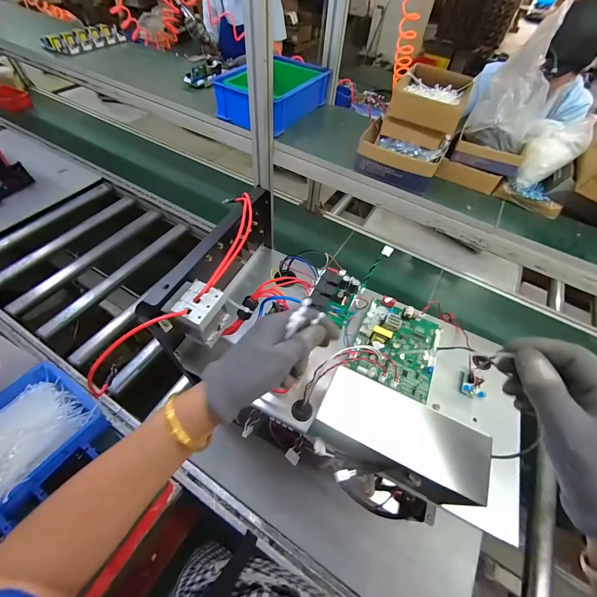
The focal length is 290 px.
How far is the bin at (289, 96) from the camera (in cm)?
77.4
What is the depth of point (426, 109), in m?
0.591
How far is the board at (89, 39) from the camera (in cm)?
101.9
